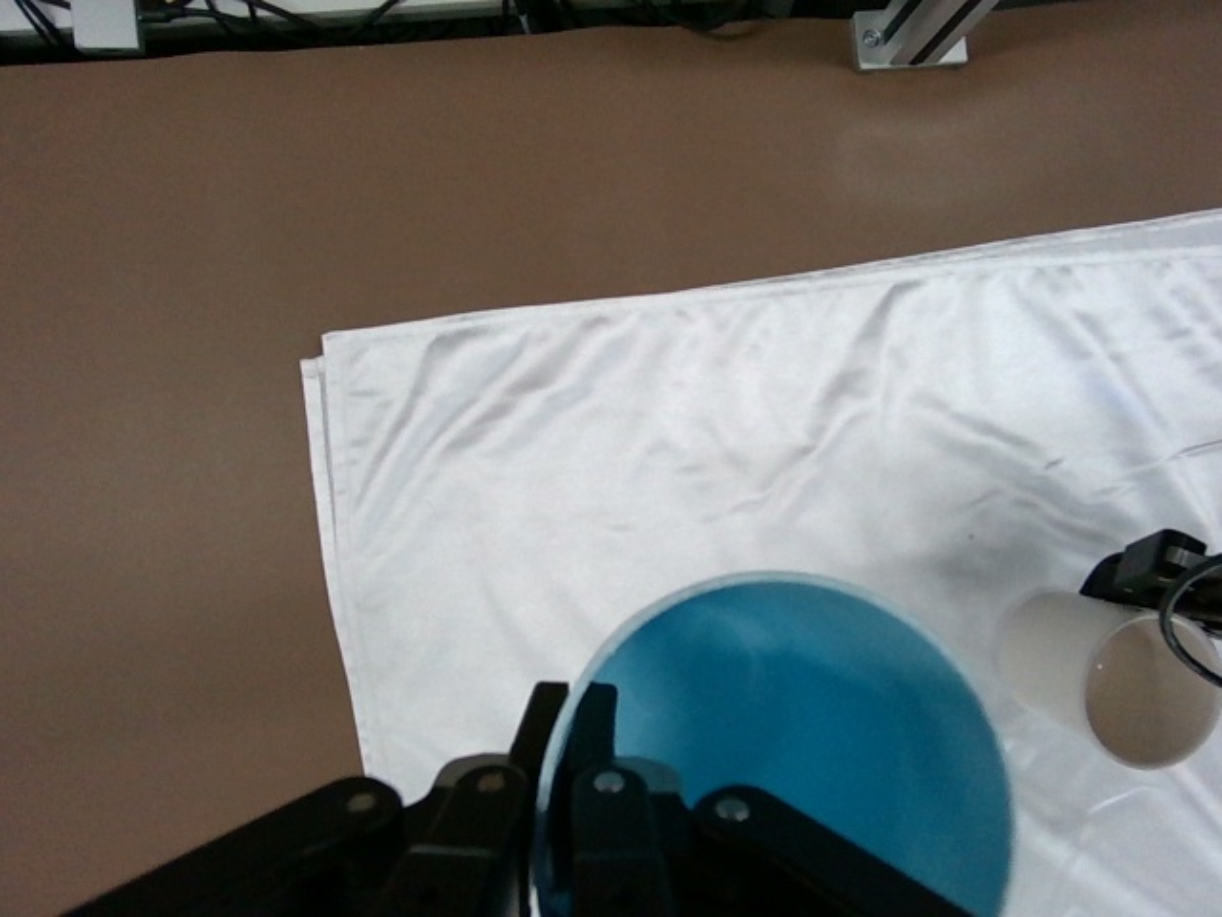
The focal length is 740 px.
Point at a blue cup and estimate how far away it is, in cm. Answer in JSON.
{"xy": [778, 682], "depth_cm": 18.0}
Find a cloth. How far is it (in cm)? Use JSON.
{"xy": [936, 430], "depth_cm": 52.5}
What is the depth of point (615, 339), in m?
0.50
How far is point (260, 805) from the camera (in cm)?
48.7
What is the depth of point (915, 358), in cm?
52.4
